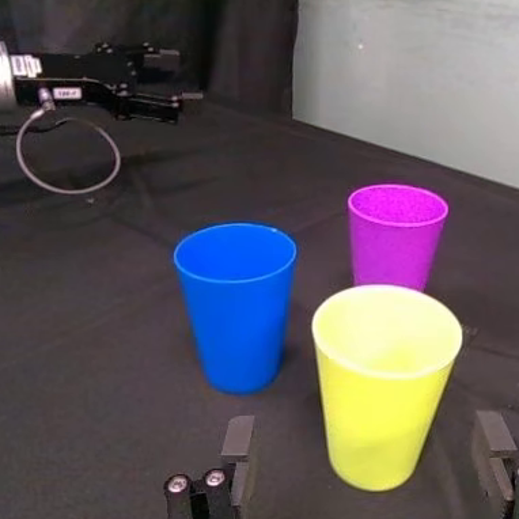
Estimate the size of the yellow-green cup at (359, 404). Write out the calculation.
Real size ≈ 9.4 cm
Opposite edges: (335, 472), (403, 288)
Size in pixels = √((403 - 335)² + (472 - 288)²) = 196 px
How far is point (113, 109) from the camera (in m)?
0.458
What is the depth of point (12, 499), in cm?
24.1
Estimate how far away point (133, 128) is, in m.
0.723
